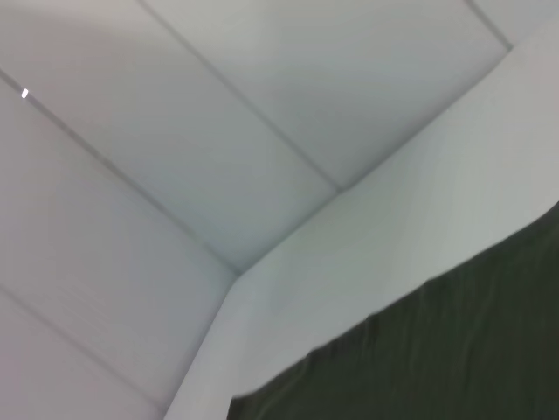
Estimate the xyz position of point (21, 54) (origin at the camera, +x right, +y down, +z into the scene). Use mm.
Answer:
(-551, -329, 1118)

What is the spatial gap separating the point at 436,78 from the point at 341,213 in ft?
0.926

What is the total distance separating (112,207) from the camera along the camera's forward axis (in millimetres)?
1191

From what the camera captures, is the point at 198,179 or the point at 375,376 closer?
the point at 375,376

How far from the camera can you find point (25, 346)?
0.935 meters

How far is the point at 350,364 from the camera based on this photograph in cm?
56.9

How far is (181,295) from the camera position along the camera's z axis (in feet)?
3.894

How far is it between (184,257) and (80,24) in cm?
53.7

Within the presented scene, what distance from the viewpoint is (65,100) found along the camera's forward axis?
1.154 m

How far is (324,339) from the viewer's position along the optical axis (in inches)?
26.13

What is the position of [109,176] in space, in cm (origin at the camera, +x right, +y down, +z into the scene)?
(-40.6, -8.3, 123.1)

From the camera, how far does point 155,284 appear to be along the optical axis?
1.161 m

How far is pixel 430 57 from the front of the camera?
0.859m

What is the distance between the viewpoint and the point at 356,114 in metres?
0.952

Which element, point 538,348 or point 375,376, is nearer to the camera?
point 538,348

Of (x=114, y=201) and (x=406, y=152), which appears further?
(x=114, y=201)

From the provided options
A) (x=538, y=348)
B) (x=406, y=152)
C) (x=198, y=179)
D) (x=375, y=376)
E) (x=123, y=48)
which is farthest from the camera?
(x=198, y=179)

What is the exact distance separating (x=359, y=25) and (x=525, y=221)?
0.493 metres

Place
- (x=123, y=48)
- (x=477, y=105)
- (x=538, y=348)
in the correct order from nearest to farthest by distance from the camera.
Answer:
(x=538, y=348) → (x=477, y=105) → (x=123, y=48)

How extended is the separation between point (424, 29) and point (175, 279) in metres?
0.735

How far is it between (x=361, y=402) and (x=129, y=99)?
0.819 meters

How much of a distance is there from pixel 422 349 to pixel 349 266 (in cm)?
28.4

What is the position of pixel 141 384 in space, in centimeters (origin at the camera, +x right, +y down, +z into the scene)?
(-27.7, 33.2, 102.8)
